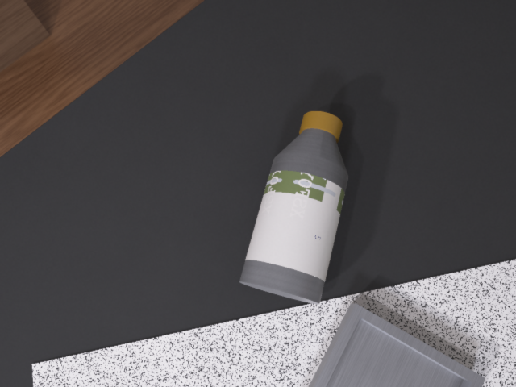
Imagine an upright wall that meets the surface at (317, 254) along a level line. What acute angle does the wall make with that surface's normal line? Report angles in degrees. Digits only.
37
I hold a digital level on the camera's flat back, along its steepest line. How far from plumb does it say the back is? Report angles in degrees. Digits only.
75
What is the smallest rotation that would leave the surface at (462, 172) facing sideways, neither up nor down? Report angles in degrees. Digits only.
90
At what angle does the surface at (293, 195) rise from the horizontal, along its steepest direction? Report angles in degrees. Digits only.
16
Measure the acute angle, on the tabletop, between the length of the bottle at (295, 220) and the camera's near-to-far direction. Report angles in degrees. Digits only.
16
